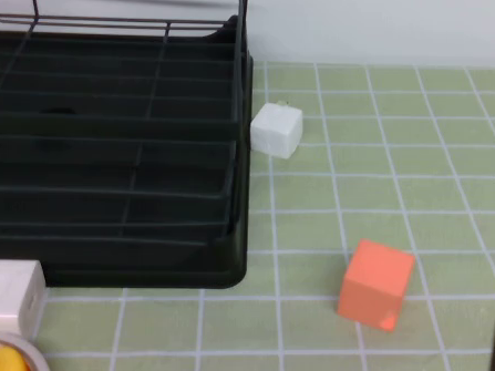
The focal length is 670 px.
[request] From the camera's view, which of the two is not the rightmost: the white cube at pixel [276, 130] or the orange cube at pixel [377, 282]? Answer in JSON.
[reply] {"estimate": "the white cube"}
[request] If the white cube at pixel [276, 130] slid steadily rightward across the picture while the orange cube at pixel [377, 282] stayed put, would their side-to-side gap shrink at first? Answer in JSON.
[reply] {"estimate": "yes"}
